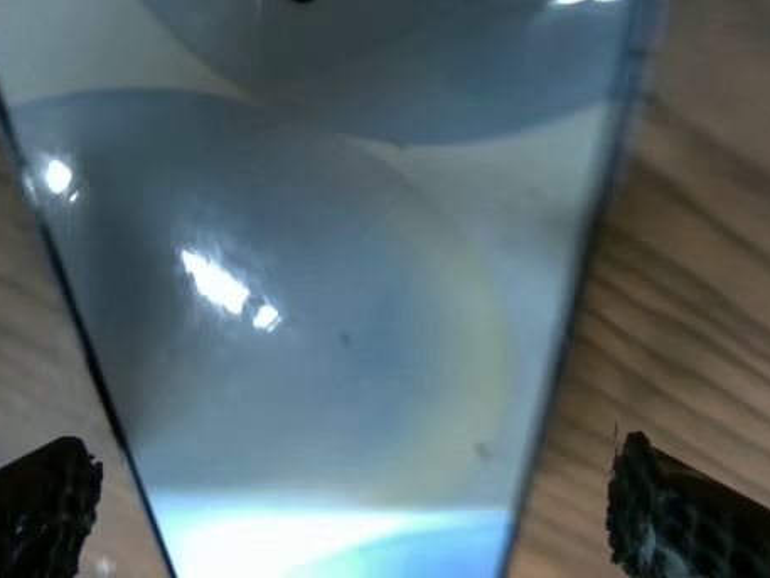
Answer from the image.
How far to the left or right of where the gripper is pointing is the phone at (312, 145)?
Left 0.006m.

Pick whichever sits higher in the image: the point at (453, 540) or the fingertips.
The fingertips.

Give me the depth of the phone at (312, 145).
0.076m.

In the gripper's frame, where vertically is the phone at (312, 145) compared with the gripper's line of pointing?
Up 0.055m.

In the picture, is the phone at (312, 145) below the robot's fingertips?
No.

